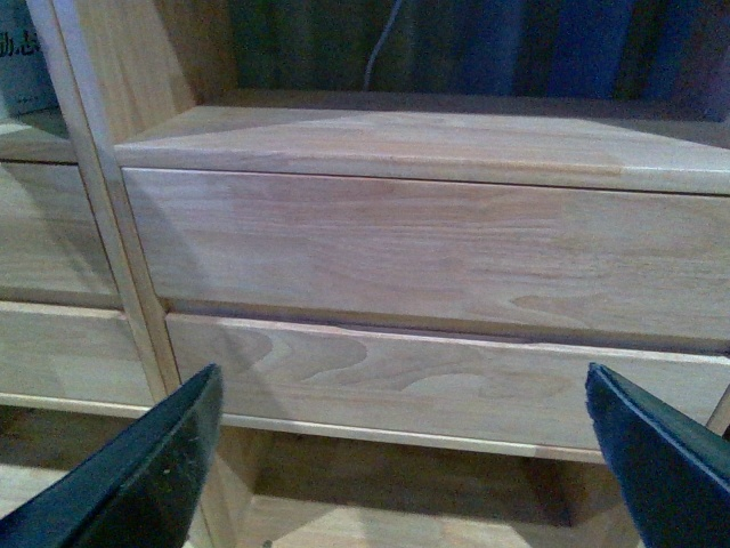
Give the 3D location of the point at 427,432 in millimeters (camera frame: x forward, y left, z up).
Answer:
(531, -72, -179)

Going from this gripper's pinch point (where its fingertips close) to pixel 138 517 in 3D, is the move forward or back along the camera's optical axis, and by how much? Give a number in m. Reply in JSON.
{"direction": "back", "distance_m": 0.031}

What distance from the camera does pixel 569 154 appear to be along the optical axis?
374mm

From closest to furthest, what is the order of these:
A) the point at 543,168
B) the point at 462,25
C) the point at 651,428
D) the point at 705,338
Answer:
the point at 651,428, the point at 543,168, the point at 705,338, the point at 462,25

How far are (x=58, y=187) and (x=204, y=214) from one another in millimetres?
143

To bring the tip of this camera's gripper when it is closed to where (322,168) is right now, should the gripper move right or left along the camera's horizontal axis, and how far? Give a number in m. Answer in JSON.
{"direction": "left", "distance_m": 0.043}

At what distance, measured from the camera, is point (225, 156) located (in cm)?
38.2

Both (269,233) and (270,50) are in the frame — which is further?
(270,50)

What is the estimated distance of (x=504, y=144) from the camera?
39.7 centimetres

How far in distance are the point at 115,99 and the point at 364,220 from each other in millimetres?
239

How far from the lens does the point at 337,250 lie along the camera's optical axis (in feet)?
1.358

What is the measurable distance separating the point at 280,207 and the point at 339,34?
40.9cm

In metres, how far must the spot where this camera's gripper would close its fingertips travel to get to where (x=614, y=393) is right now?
0.043

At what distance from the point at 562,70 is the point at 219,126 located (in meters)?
0.514

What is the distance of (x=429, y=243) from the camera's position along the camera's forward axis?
15.69 inches

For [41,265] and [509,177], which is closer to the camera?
[509,177]

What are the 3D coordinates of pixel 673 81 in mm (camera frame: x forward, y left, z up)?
(598, -410, 263)

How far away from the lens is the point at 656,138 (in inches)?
16.90

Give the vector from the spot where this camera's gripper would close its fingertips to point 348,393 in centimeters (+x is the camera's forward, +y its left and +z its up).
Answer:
(41.3, 2.7, -10.6)

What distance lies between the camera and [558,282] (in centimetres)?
40.5

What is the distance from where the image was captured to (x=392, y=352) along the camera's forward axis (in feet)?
1.553

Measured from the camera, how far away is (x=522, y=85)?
68.7 centimetres

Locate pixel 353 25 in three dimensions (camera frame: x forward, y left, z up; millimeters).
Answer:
(664, 18, 373)

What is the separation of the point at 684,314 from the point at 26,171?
0.616 m

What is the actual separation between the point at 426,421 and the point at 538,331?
169 millimetres

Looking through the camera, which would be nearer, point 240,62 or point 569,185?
point 569,185

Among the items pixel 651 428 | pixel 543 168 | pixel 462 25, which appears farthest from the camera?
pixel 462 25
